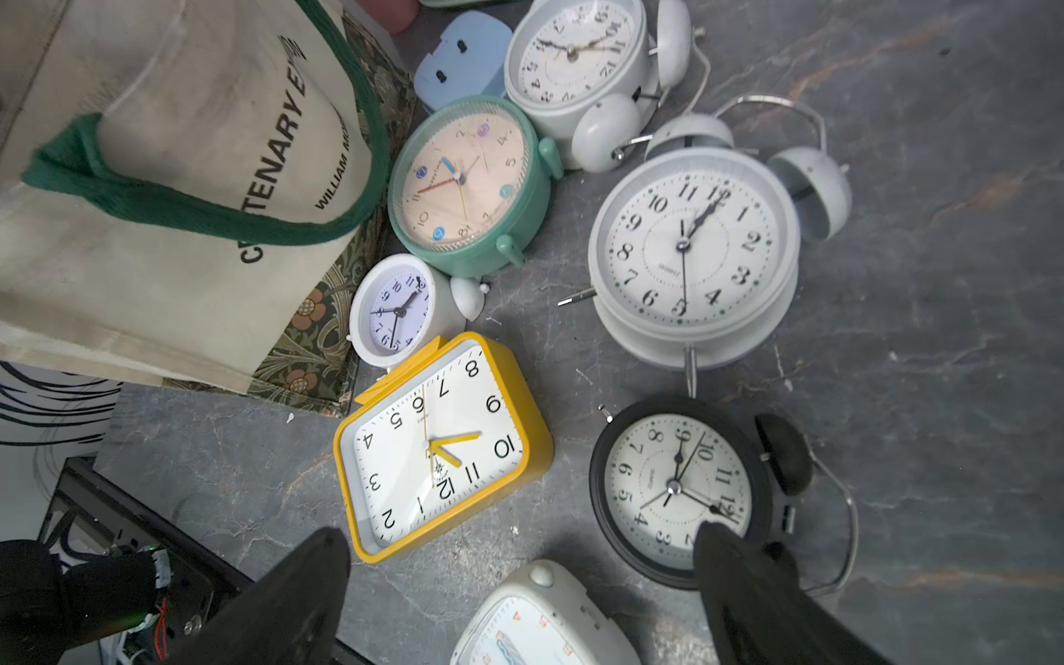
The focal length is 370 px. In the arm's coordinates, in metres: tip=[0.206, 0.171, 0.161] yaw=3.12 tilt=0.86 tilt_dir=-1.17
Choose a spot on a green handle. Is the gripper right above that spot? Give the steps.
Green handle: pixel (548, 148)
Where the gripper would land: (614, 499)
Error right in the picture ≈ -0.028 m
Error up in the picture ≈ 0.204 m
Picture right, in the arm's axes = (cos(yaw), sin(yaw)) = (cos(3.12), sin(3.12)) = (-1.000, 0.022)
Picture up, in the arm's axes = (-sin(yaw), cos(yaw)) = (-0.022, -1.000)
Move = error right × picture right + error up × picture up = -0.028 × (-1.000, 0.022) + 0.204 × (-0.022, -1.000) = (0.024, -0.205) m
Goal = tip + move = (0.206, 0.171) + (0.024, -0.205) = (0.230, -0.034) m
Length of the move = √(0.024² + (-0.205)²) = 0.206 m
Lined up (within 0.02 m)? 0.206 ≥ 0.02, so no
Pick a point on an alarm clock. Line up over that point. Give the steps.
Alarm clock: pixel (578, 54)
Where the gripper would land: (614, 499)
Error right in the picture ≈ -0.007 m
Error up in the picture ≈ 0.277 m
Picture right, in the arm's axes = (cos(yaw), sin(yaw)) = (cos(3.12), sin(3.12)) = (-1.000, 0.022)
Picture up, in the arm's axes = (-sin(yaw), cos(yaw)) = (-0.022, -1.000)
Move = error right × picture right + error up × picture up = -0.007 × (-1.000, 0.022) + 0.277 × (-0.022, -1.000) = (0.001, -0.277) m
Goal = tip + move = (0.206, 0.171) + (0.001, -0.277) = (0.207, -0.106) m
Length of the move = √(0.001² + (-0.277)²) = 0.277 m
Lined up already (within 0.02 m)? 0.277 ≥ 0.02, so no
